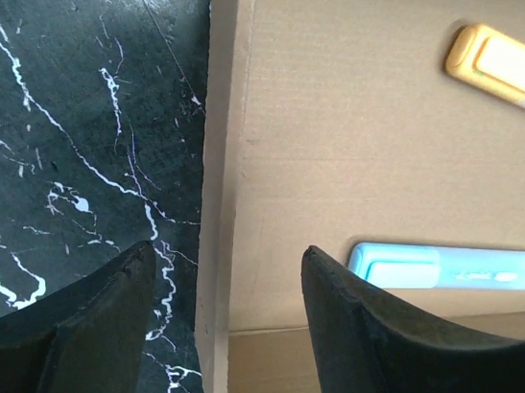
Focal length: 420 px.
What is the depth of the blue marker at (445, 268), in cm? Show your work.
True size ≈ 2.2 cm
Edges: (445, 287), (447, 247)
Apparent size = √((447 - 445)² + (287 - 247)²) = 40 px
Depth = focal length × true size / apparent size = 420 × 2.2 / 40 = 23.1 cm
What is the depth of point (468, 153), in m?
0.213
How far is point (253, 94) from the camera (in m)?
0.181
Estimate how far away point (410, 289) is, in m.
0.237
